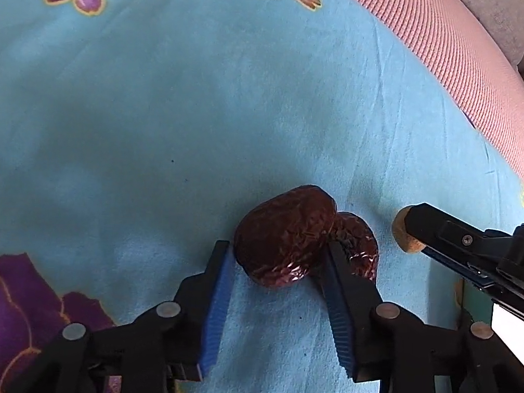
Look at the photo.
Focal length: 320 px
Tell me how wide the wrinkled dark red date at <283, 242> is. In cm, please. 4.3 cm
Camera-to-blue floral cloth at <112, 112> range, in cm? 11.6 cm
